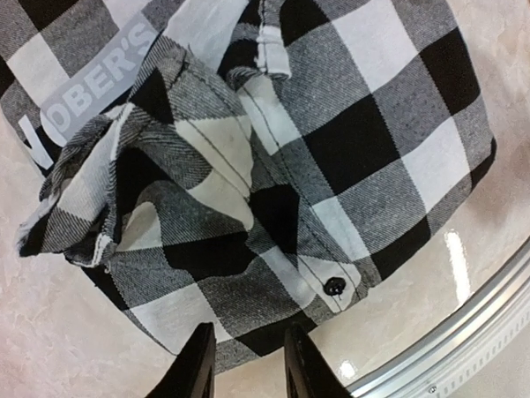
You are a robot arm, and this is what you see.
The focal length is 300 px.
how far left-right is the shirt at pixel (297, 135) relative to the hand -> Right: 0.021 m
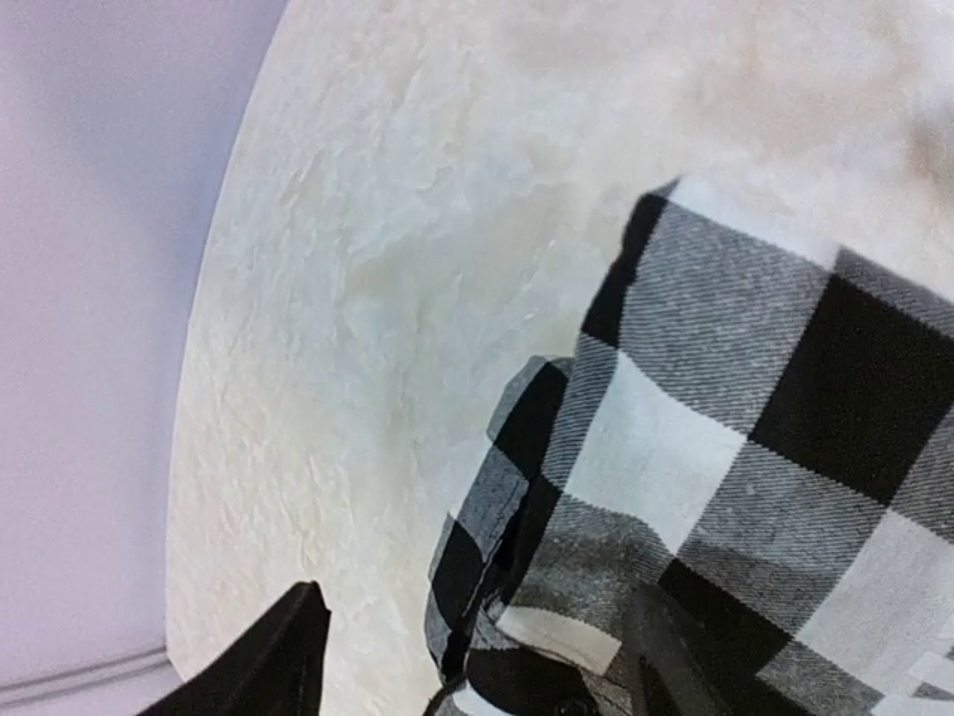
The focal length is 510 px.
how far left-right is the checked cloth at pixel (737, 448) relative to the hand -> Right: 0.057 m
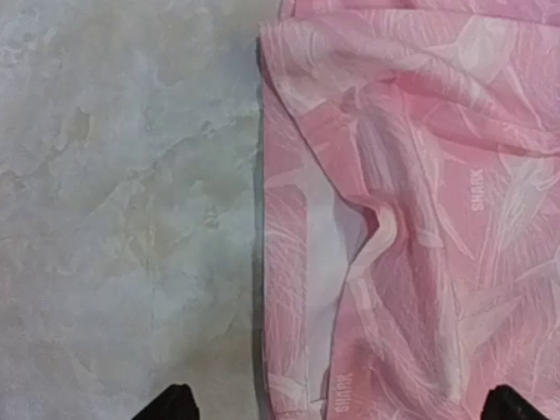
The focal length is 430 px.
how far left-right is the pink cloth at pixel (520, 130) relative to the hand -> Right: 0.111 m
